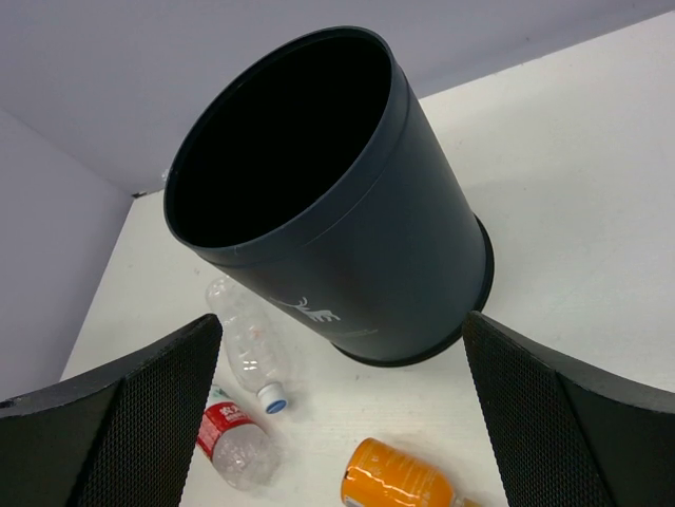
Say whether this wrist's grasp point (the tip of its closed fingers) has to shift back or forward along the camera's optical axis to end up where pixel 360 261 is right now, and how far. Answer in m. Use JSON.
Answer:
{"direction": "forward", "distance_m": 0.153}

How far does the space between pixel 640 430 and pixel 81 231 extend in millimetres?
1054

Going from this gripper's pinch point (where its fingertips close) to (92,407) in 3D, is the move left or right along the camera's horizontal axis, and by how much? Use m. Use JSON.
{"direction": "left", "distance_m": 0.044}

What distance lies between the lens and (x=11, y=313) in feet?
2.512

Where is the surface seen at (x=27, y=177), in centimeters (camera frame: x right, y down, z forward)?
(-64.4, -16.6, 82.9)

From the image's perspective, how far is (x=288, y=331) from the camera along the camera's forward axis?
560mm

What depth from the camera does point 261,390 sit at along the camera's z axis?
48.0 cm

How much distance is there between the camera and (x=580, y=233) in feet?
1.409

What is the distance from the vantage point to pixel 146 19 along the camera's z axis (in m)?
0.620

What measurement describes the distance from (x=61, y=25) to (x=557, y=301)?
808mm

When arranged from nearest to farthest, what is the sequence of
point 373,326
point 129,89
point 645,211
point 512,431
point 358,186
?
point 512,431 → point 358,186 → point 373,326 → point 645,211 → point 129,89

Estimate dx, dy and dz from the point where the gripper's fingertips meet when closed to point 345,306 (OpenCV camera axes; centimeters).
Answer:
(0.1, 2.0, 19.3)

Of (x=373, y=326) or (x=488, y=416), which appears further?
(x=373, y=326)

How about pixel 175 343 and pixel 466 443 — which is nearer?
pixel 175 343

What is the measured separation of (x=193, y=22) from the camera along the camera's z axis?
0.616 meters

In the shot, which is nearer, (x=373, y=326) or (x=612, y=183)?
(x=373, y=326)

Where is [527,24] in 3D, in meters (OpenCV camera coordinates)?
(0.251, -0.324, 0.566)

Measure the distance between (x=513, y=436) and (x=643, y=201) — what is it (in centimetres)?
41.3

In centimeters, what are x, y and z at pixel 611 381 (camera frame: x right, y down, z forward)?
(5.4, 2.5, 8.3)

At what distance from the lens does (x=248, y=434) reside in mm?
459

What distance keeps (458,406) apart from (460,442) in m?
0.033

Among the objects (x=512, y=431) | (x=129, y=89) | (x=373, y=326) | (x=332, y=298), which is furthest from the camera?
(x=129, y=89)

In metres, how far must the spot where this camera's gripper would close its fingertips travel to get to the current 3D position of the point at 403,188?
0.160

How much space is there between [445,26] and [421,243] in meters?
0.411

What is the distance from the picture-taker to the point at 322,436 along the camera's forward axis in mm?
465

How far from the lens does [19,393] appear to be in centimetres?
75.6

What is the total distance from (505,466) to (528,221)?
15.79 inches
